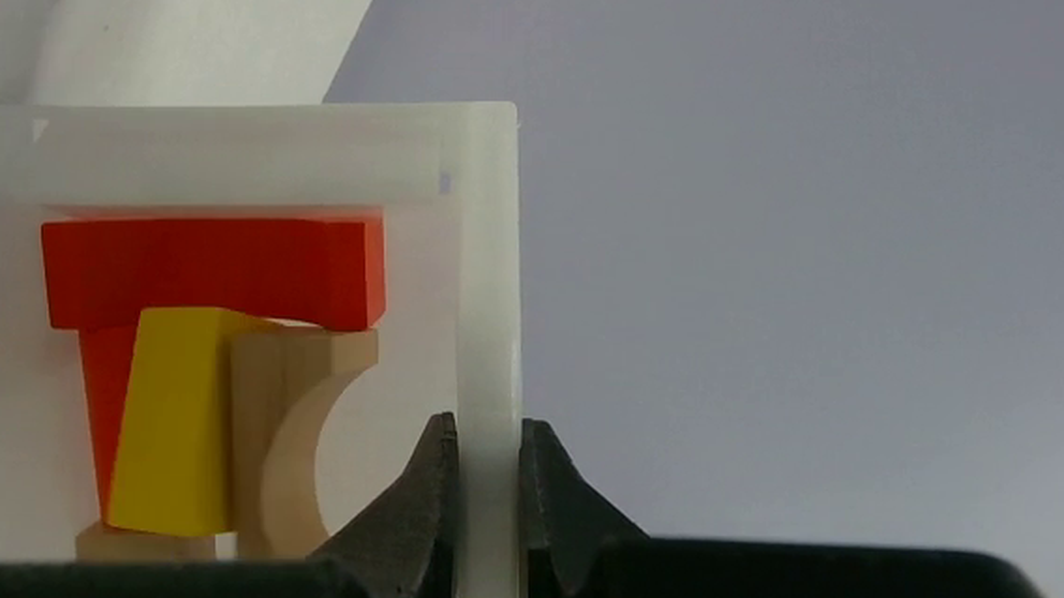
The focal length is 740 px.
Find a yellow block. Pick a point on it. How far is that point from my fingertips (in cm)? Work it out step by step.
Where the fingertips would meet: at (493, 411), depth ≈ 14.9 cm
Yellow block: at (171, 480), depth ≈ 13.9 cm
Forward = object depth - fingertip depth = 13.9 - 14.9 = -1.0 cm
Right of the fingertips ≈ -6.1 cm
Down from the fingertips ≈ 1.2 cm
Distance = sqrt(forward^2 + right^2 + down^2) = sqrt((-1.0)^2 + (-6.1)^2 + 1.2^2) = 6.3 cm
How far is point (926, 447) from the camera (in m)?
0.56
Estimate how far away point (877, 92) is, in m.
0.46
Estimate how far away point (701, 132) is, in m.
0.48
